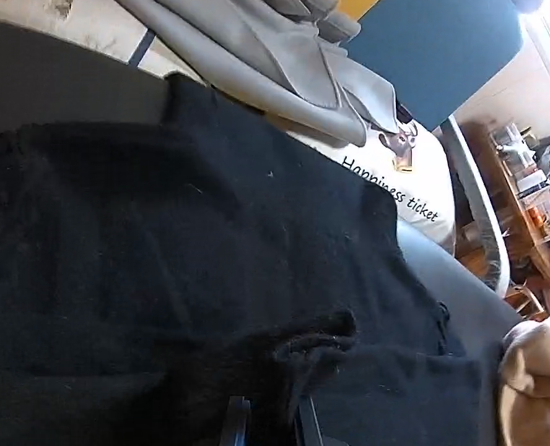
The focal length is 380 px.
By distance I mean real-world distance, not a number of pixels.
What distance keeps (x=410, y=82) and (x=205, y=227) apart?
794 millimetres

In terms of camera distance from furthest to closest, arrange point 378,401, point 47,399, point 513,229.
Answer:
point 513,229, point 378,401, point 47,399

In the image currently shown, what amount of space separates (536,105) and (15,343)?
1.600 meters

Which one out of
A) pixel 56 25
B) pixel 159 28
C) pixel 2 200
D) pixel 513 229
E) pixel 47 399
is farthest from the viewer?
pixel 513 229

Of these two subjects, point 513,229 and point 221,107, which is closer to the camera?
point 221,107

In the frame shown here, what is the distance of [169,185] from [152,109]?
0.078m

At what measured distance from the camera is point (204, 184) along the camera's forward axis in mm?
192

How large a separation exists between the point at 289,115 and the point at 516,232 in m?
0.923

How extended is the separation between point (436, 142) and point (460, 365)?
2.235ft

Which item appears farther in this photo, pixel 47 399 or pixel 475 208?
pixel 475 208

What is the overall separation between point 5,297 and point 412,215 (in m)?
0.722

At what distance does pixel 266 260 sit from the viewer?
20.4 centimetres

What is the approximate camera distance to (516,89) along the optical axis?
1.117m

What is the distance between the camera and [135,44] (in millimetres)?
408

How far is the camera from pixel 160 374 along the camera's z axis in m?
0.131

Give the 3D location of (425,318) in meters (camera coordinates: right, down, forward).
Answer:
(0.126, 0.075, 0.291)

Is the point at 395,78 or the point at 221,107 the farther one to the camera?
the point at 395,78

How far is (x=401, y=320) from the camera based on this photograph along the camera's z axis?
264mm

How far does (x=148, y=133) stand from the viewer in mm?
167

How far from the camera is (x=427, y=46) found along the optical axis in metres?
0.745

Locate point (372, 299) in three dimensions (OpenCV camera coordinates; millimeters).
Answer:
(66, 50, 248)

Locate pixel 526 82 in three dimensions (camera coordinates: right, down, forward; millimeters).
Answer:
(883, -560, 1091)

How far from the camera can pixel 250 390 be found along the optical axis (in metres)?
0.112
